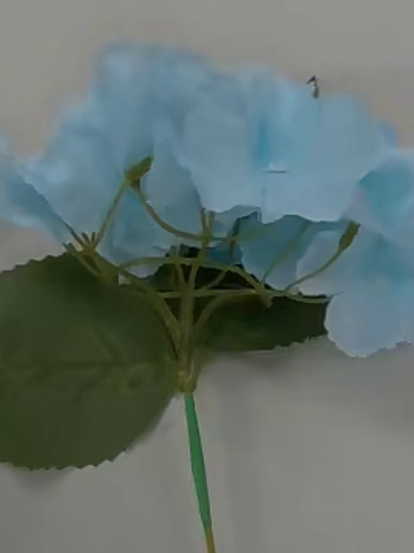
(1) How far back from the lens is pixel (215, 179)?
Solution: The camera is 6.4 inches from pixel (215, 179).
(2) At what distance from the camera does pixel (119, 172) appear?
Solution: About 7.5 inches.
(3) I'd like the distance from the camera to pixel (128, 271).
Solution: 8.6 inches, roughly.
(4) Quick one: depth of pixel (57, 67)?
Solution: Somewhere near 12.1 inches.
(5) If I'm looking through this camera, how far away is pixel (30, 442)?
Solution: That's 9.2 inches.
